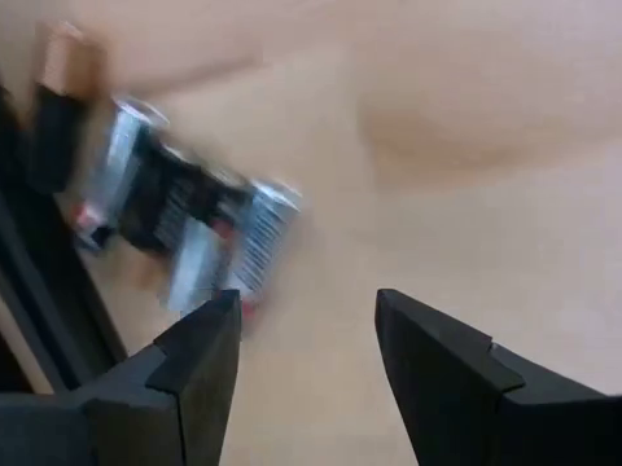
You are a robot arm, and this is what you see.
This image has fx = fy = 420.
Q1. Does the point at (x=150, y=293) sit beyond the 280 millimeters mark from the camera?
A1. no

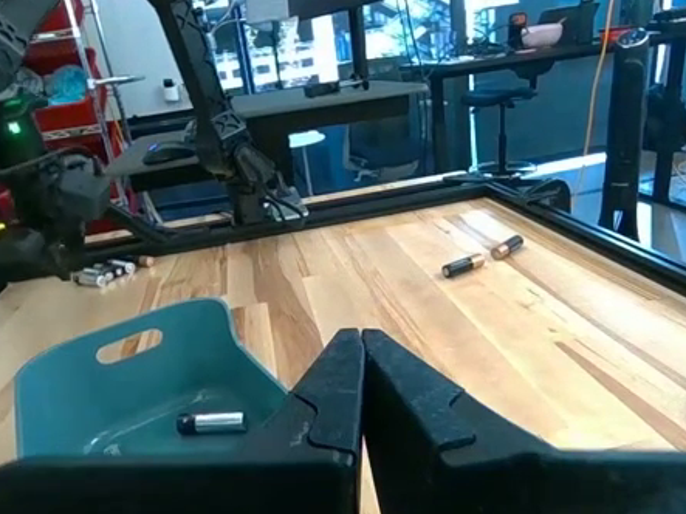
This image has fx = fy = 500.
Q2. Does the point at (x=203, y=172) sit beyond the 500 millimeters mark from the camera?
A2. yes

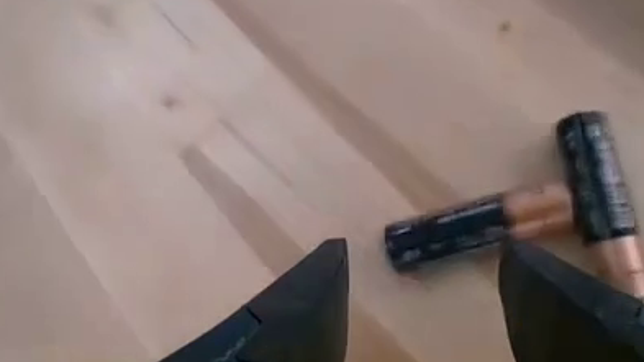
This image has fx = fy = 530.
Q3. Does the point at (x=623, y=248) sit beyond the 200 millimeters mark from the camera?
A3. no

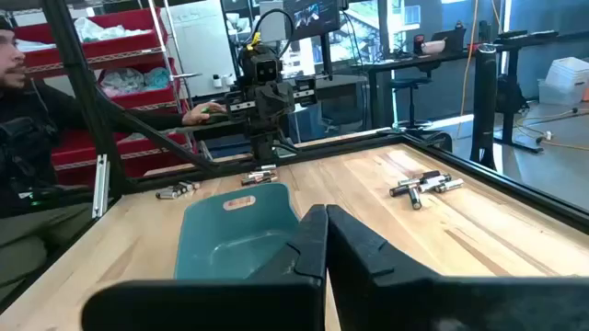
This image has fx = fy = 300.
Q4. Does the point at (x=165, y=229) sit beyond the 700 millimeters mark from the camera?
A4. no

